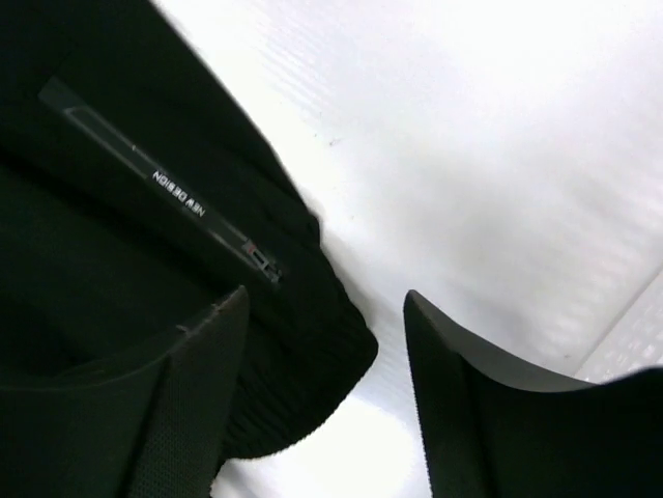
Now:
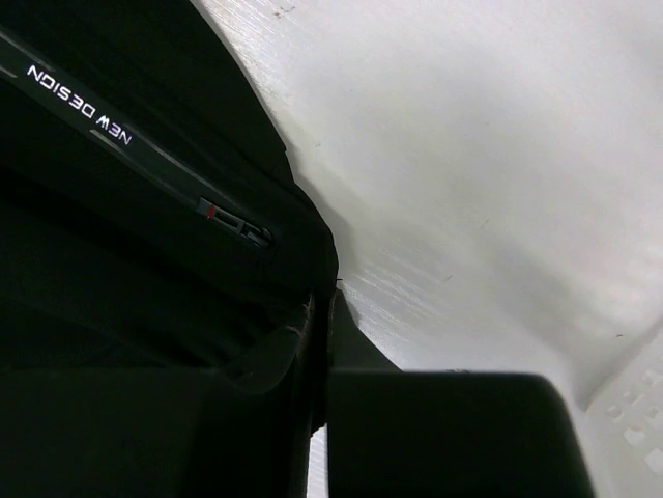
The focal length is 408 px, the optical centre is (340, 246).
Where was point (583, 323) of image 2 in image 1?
[540, 345]
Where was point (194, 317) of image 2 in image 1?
[268, 327]
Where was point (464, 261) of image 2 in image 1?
[449, 296]
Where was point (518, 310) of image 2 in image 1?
[490, 333]
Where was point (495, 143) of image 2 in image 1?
[465, 219]
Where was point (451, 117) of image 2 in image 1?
[436, 203]
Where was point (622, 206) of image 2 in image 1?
[556, 261]
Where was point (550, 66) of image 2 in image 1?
[497, 173]
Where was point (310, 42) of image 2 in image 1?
[350, 159]
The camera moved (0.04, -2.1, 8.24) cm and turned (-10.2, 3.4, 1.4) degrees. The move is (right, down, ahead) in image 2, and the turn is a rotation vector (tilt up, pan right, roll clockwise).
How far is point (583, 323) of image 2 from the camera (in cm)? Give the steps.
In image 1: (540, 345)
Lens distortion: small
With the camera's turn undone = (540, 345) rotated by (10.2, -3.4, -1.4) degrees = (508, 265)
Shift in x = 508 − 583 = -75 px
Pixels from centre = 508 − 340 = 168 px
Depth = (focal length × move right − pixels from centre × move ahead) / shift = (408 × 0.04 − 168 × 8.24) / (-75) = (16.32 − 1384.32) / (-75) = -1368 / (-75) = 18.2 cm
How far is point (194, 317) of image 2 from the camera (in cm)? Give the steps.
In image 1: (268, 327)
Lens distortion: small
With the camera's turn undone = (268, 327) rotated by (10.2, -3.4, -1.4) degrees = (245, 256)
Shift in y = 256 − 317 = -61 px
Pixels from centre = 256 − 246 = 10 px
Depth = (focal length × move down − pixels from centre × move ahead) / shift = (408 × (-2.1) − 10 × 8.24) / (-61) = (-856.8 − 82.4) / (-61) = -939.2 / (-61) = 15.4 cm
